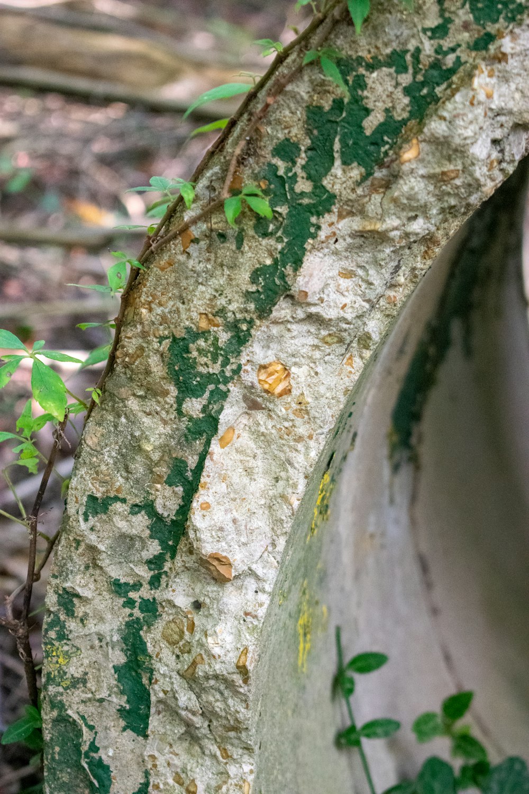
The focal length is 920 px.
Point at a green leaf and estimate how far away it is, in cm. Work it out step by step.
Location: (218, 95)
Edge pixels: (184, 114), (247, 82)
Apparent size = √((247 − 184)² + (114 − 82)²) = 71 px
True size ≈ 3.5 cm
Distance = focal length × true size ÷ apparent size = 920 × 3.5 ÷ 71 = 45.4 cm
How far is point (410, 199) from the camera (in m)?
0.459
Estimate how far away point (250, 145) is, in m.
0.463
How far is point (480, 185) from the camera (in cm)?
45.8
